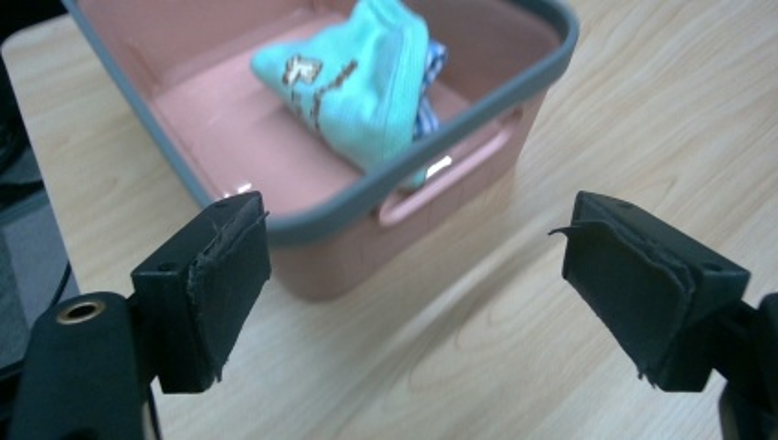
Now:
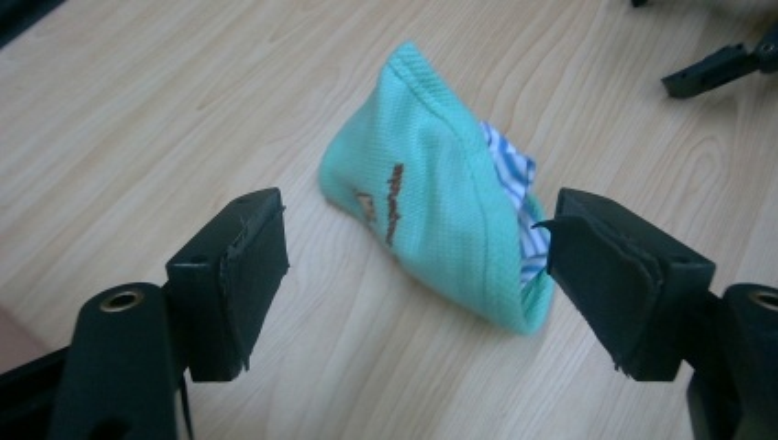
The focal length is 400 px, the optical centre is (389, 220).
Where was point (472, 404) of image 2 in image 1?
[656, 108]
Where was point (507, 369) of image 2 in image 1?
[684, 98]
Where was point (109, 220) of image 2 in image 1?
out of view
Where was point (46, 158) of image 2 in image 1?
out of view
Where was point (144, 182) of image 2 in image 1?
out of view
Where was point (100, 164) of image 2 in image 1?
out of view
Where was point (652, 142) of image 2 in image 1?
out of view
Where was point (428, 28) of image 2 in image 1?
out of view
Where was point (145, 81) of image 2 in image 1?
out of view
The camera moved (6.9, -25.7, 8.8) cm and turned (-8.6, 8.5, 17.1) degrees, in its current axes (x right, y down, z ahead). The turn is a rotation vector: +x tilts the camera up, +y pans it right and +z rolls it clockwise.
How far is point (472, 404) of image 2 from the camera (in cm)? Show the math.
Match in image 1: (656, 108)
Lens distortion: small
Without the rotation = (656, 108) rotated by (8.6, -8.5, -17.1) degrees = (541, -14)
Shift in y = -14 − 404 = -418 px
Pixels from centre = -14 − 220 = -234 px
Depth = (focal length × move down − pixels from centre × move ahead) ÷ shift = (400 × (-25.7) − (-234) × 8.8) ÷ (-418) = (-10280 − (-2059.2)) ÷ (-418) = -8220.8 ÷ (-418) = 19.7 cm
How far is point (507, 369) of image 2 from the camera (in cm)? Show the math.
Match in image 1: (684, 98)
Lens distortion: small
Without the rotation = (684, 98) rotated by (8.6, -8.5, -17.1) degrees = (564, -30)
Shift in y = -30 − 369 = -399 px
Pixels from centre = -30 − 220 = -250 px
Depth = (focal length × move down − pixels from centre × move ahead) ÷ shift = (400 × (-25.7) − (-250) × 8.8) ÷ (-399) = (-10280 − (-2200)) ÷ (-399) = -8080 ÷ (-399) = 20.3 cm
